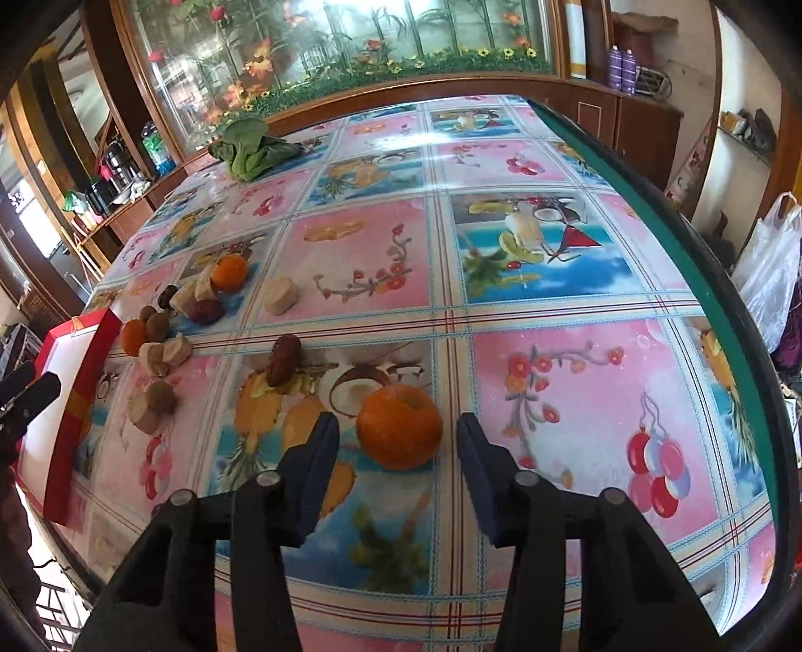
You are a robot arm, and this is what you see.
Input: Does a 0.02 m opening suffice to grasp the orange at x=399, y=424 across its width?
Output: No
Input: From this vantage point, how far off is the orange at x=399, y=424 (meters)?
Output: 0.109 m
